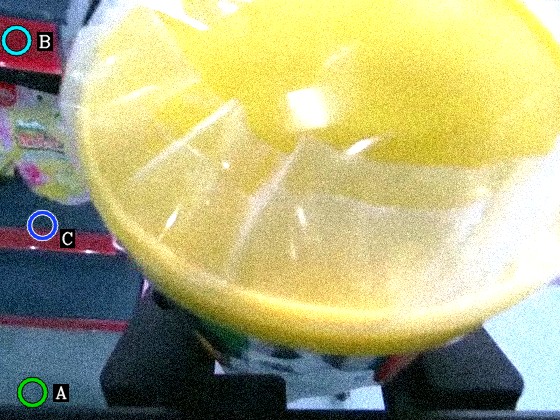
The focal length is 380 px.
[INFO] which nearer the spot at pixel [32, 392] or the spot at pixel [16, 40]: spot at pixel [16, 40]
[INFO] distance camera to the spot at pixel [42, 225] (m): 0.64
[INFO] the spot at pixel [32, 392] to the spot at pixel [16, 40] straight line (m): 0.93
